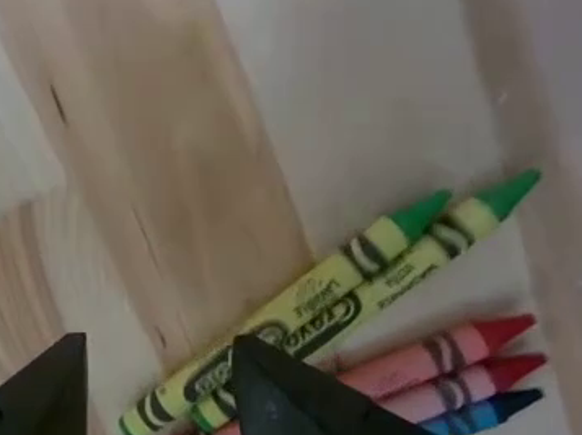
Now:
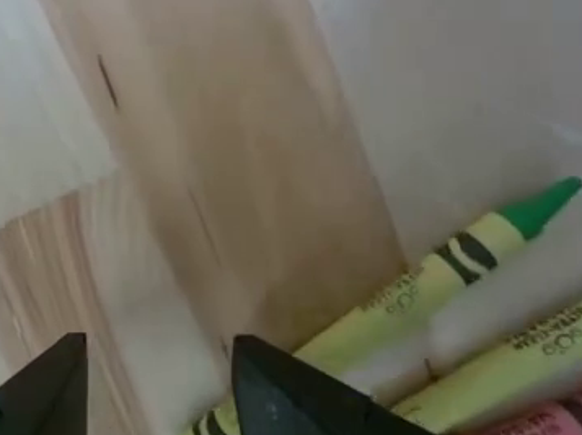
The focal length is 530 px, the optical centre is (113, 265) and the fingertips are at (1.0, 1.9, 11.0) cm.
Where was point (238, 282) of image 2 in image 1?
[173, 281]
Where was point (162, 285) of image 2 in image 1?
[107, 285]
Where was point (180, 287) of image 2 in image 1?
[122, 286]
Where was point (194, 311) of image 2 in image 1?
[135, 306]
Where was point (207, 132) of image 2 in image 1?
[145, 150]
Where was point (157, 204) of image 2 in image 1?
[102, 213]
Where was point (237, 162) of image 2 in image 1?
[171, 176]
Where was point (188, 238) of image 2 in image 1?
[130, 243]
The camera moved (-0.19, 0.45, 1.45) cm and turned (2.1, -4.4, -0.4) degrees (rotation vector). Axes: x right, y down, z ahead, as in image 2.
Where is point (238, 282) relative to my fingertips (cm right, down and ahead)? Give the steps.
In image 1: (173, 281)
Lens distortion: small
Corrected for the turn = (173, 281) rotated by (-2.1, 4.4, 0.4) degrees = (215, 301)
Disparity in x = 215 - 238 = -23 px
Pixels from centre = 215 - 113 = 102 px
Depth = (focal length * move right - pixels from centre * move ahead) / disparity = (530 * (-0.19) - 102 * 1.45) / (-23) = (-100.7 - 147.9) / (-23) = -248.6 / (-23) = 10.8 cm
Right of the camera = (x - centre x) * depth / focal length = (238 - 113) * 10.8 / 530 = 2.5 cm
Down from the camera = (y - centre y) * depth / focal length = (282 - 265) * 10.8 / 530 = 0.3 cm
From the fingertips = (right, down, depth) - fingertips = (2.5, 0.3, 10.8) - (1.0, 1.9, 11.0) = (1.5, -1.6, -0.2) cm
Would closing now pinch that exact spot? maybe
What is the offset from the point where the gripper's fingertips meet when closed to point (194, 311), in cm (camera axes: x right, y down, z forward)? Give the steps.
In image 1: (135, 306)
Lens distortion: small
Corrected for the turn = (135, 306) rotated by (-2.1, 4.4, 0.4) degrees = (176, 326)
Disparity in x = 176 - 194 = -18 px
Pixels from centre = 176 - 113 = 63 px
Depth = (focal length * move right - pixels from centre * move ahead) / disparity = (530 * (-0.19) - 63 * 1.45) / (-18) = (-100.7 - 91.35) / (-18) = -192.05 / (-18) = 10.7 cm
Right of the camera = (x - centre x) * depth / focal length = (194 - 113) * 10.7 / 530 = 1.6 cm
Down from the camera = (y - centre y) * depth / focal length = (311 - 265) * 10.7 / 530 = 0.9 cm
From the fingertips = (right, down, depth) - fingertips = (1.6, 0.9, 10.7) - (1.0, 1.9, 11.0) = (0.6, -1.0, -0.3) cm
Would closing now pinch that exact spot? yes
